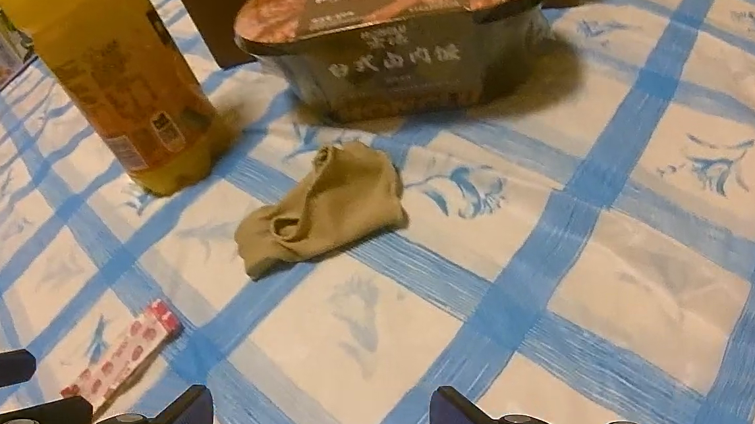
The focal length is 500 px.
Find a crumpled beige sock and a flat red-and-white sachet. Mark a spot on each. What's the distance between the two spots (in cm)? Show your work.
Crumpled beige sock: at (323, 211), depth ≈ 26.7 cm
Flat red-and-white sachet: at (126, 355), depth ≈ 27.5 cm
Gap in the image plane ≈ 14.3 cm
Depth gap = 27.5 − 26.7 = 0.8 cm
Distance = √(gap in the image plane² + depth gap²) = √(14.3² + 0.8²) = 14.3 cm
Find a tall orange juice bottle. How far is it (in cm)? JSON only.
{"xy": [106, 66], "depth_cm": 27.4}
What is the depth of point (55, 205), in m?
0.41
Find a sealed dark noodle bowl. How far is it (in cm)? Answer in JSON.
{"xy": [402, 33], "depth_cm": 24.8}
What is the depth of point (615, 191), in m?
0.23
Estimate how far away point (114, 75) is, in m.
0.28
